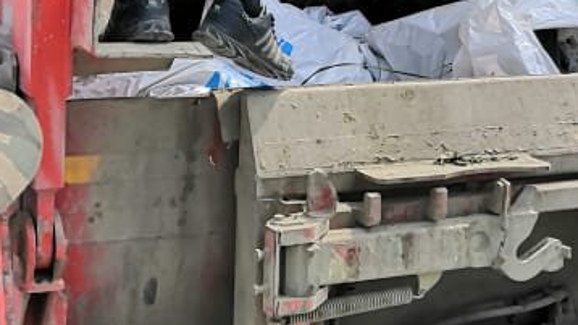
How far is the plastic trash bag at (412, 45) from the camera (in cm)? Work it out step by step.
Edges: (368, 41), (460, 41)
True size ≈ 20.7 cm
Apparent size = 460 - 368 = 92 px
Focal length ≈ 1360 px
Distance from the camera = focal length · true size / apparent size = 1360 · 20.7 / 92 = 306.0 cm
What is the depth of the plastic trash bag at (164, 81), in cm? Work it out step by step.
Edges: (77, 99), (276, 84)
True size ≈ 36.5 cm
Apparent size = √((276 - 77)² + (99 - 84)²) = 200 px
Distance from the camera = focal length · true size / apparent size = 1360 · 36.5 / 200 = 248.2 cm
